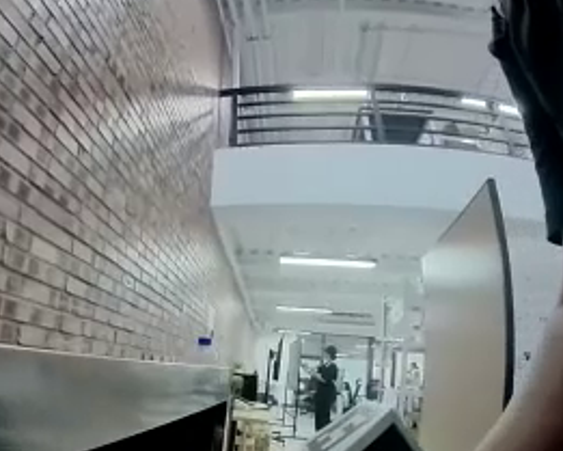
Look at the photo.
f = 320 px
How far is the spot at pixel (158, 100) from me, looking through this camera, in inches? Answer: 68.7
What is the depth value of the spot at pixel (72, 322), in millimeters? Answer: 826
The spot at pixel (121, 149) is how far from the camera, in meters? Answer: 1.268
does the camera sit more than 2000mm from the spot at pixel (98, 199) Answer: No
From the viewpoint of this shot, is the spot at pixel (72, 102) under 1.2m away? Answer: Yes
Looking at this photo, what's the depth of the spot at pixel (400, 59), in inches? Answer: 198.4
